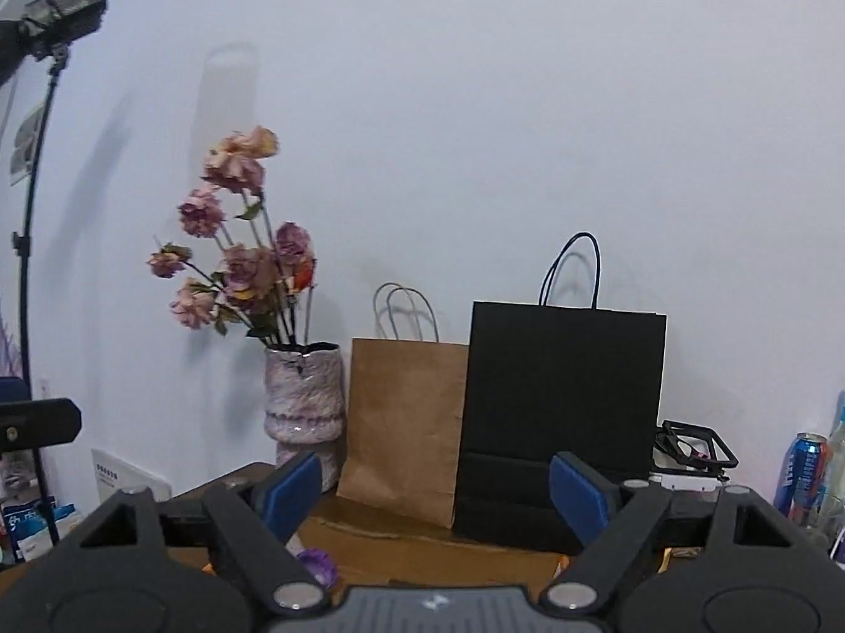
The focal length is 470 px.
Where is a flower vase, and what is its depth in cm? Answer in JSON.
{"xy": [305, 405], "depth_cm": 69.6}
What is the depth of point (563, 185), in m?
0.644
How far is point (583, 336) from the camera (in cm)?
55.4
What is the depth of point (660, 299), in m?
0.615
